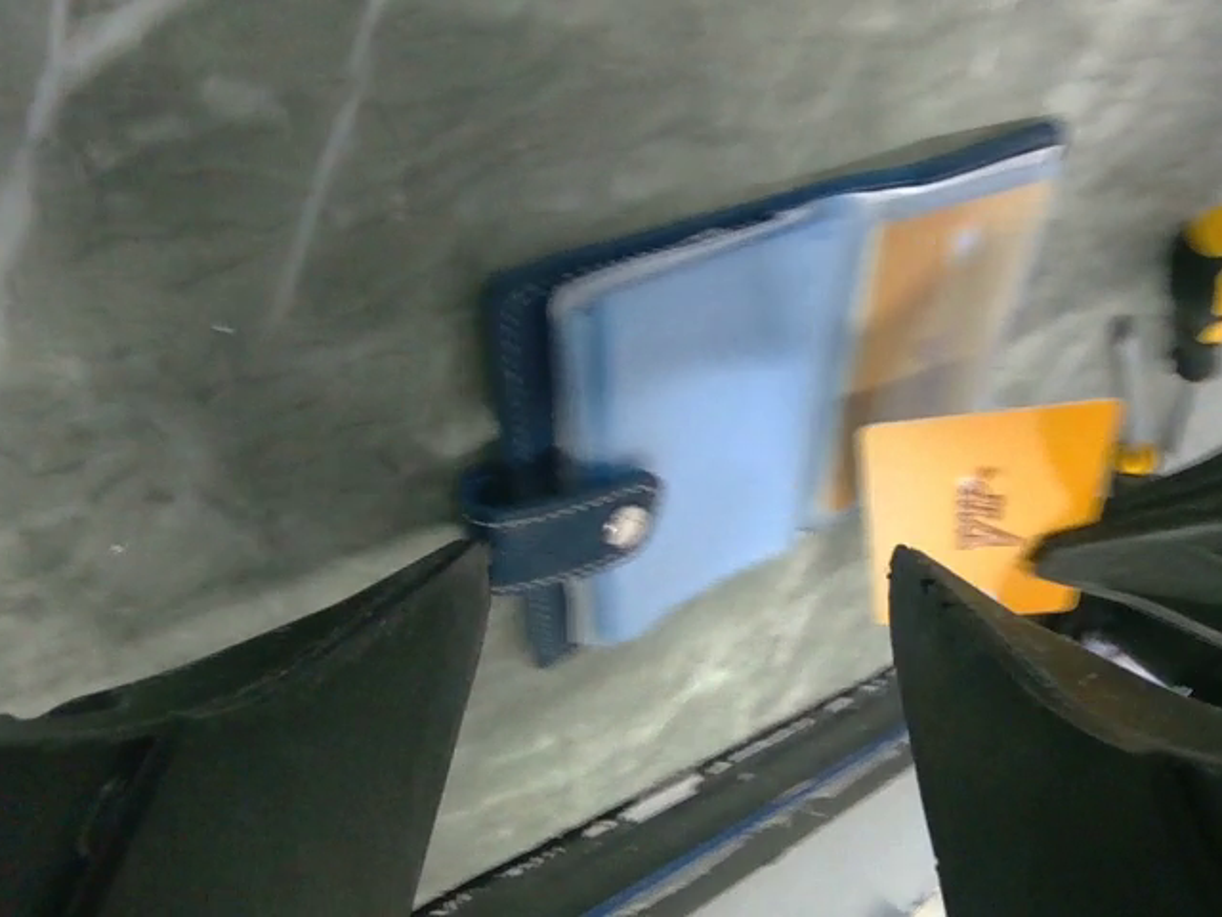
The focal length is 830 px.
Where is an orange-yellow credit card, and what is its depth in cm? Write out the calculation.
Location: (976, 478)
Opposite edges: (867, 527), (1101, 503)
Size in pixels = sqrt((1101 - 867)^2 + (527 - 503)^2) = 235 px
Physical size: about 5.6 cm
Depth = focal length * physical size / size in pixels = 830 * 5.6 / 235 = 19.8 cm
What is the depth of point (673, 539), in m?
0.189
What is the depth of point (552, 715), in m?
0.220
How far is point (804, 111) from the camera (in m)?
0.155
